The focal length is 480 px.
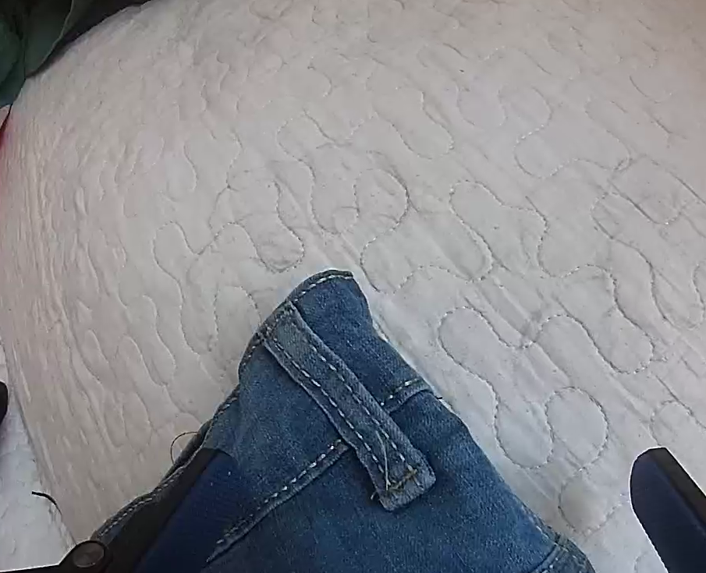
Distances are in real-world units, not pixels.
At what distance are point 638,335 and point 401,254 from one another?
0.261ft

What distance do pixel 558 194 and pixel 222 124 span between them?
0.474ft

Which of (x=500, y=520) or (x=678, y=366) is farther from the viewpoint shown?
(x=678, y=366)

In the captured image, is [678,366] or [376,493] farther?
[678,366]

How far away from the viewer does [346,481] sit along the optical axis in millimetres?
103

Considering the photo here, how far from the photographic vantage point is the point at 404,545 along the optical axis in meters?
0.091

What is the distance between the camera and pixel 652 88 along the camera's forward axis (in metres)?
0.152

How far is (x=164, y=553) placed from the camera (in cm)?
7.5

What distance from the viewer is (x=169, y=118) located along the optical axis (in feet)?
0.724

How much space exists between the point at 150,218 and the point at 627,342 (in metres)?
0.190

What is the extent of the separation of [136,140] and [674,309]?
0.817 ft

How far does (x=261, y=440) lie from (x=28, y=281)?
22.7 centimetres

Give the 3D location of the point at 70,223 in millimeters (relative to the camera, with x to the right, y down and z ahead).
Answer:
(-155, -35, 228)

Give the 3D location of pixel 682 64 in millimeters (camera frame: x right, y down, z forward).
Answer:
(134, -99, 153)

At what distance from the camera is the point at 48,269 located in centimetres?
23.1

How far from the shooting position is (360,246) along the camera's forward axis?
16.0cm

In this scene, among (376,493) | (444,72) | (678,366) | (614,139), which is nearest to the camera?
(376,493)

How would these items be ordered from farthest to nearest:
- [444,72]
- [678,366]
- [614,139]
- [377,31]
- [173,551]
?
[377,31] > [444,72] > [614,139] > [678,366] > [173,551]

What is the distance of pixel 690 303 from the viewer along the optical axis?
4.84 inches

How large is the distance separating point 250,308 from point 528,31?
0.529 ft

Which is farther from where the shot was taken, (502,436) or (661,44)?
(661,44)

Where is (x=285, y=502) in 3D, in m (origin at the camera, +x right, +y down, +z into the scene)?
(-0.018, 0.051, 0.106)

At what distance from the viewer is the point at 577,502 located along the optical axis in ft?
0.380
